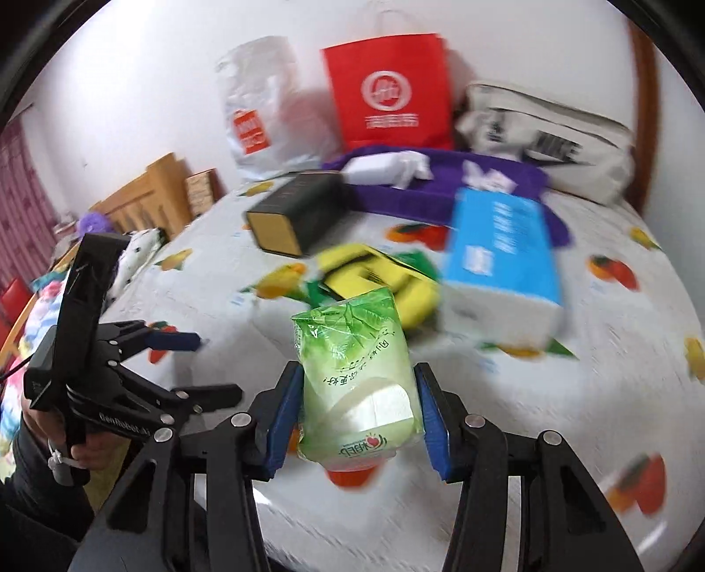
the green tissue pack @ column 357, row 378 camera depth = 106mm
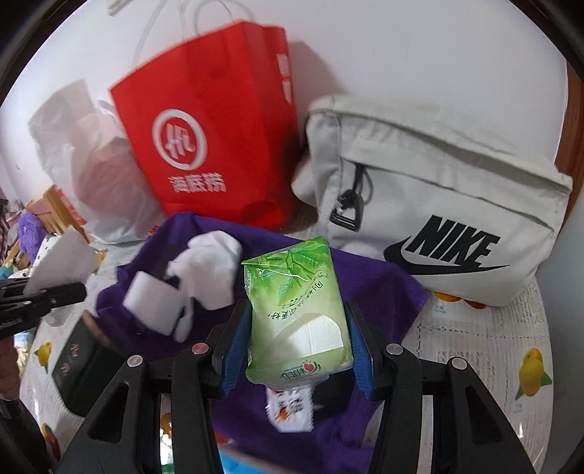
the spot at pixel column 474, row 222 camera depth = 156mm
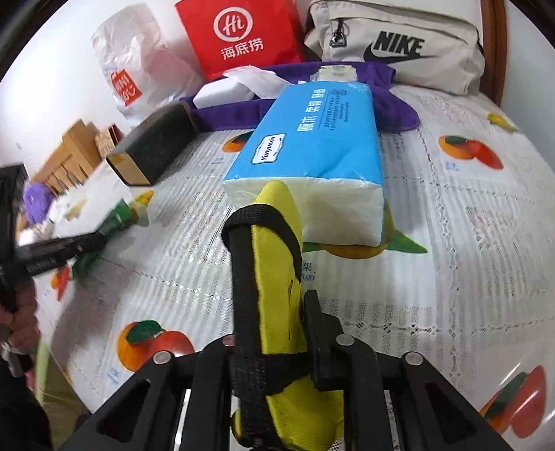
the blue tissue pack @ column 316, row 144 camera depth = 118mm
